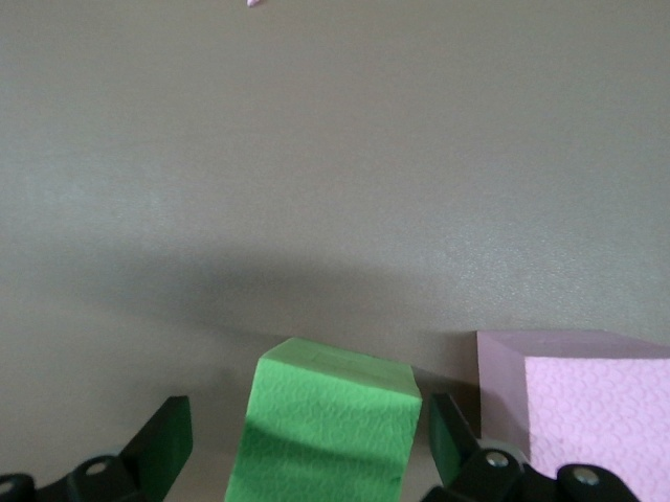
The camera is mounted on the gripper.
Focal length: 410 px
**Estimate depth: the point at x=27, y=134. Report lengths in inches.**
8.9 in.

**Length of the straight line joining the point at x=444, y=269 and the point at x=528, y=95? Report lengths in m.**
0.095 m.

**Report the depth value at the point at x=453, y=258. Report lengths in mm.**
197 mm.

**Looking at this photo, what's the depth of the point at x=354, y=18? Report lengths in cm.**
21.0 cm.

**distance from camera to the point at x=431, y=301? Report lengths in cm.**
19.6 cm.

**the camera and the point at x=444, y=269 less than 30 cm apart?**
Yes.

